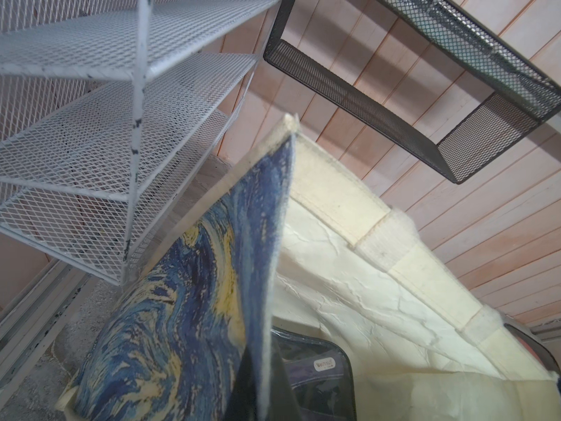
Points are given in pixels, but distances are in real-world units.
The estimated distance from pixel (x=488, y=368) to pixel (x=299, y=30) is 46 cm.
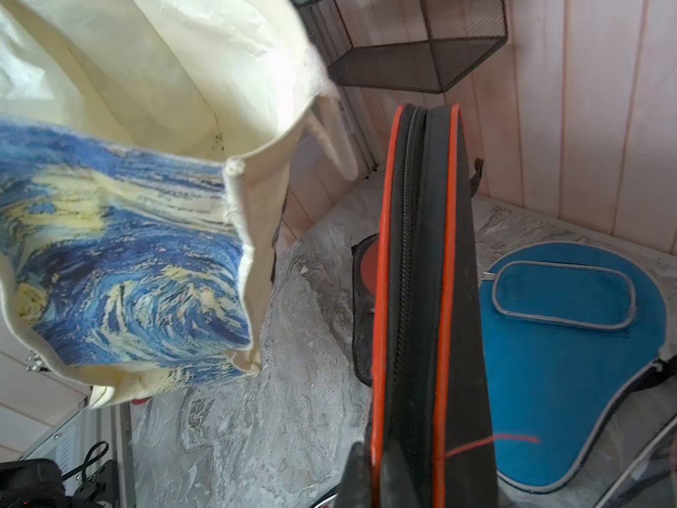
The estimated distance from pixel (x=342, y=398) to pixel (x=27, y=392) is 63 cm.
